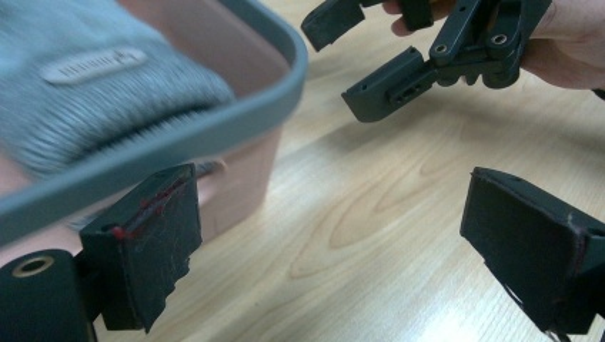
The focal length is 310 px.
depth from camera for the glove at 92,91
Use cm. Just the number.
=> 11
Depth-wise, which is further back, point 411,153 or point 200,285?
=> point 411,153
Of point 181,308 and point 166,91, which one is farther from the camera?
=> point 181,308
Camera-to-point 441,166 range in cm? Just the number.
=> 22
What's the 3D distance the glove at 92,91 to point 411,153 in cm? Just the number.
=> 19
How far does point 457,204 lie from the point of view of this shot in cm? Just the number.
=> 20
